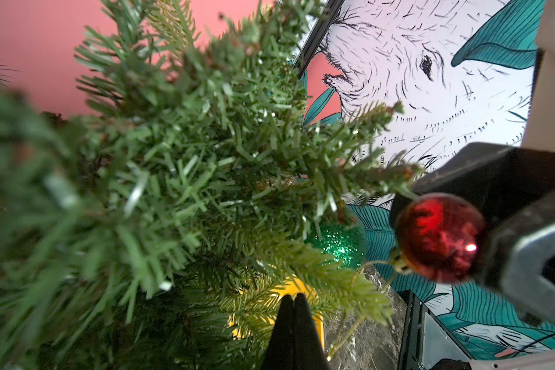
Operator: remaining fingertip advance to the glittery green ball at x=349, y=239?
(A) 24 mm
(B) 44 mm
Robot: B
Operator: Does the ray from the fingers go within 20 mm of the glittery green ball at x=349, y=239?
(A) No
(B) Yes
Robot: A
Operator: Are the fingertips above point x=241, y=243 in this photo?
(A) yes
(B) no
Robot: B
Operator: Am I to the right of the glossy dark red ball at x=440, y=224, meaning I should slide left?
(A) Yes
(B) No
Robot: B
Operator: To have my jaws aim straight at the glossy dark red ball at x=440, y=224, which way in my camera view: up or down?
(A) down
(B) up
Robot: B
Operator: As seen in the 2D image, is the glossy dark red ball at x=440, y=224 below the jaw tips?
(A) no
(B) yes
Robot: A
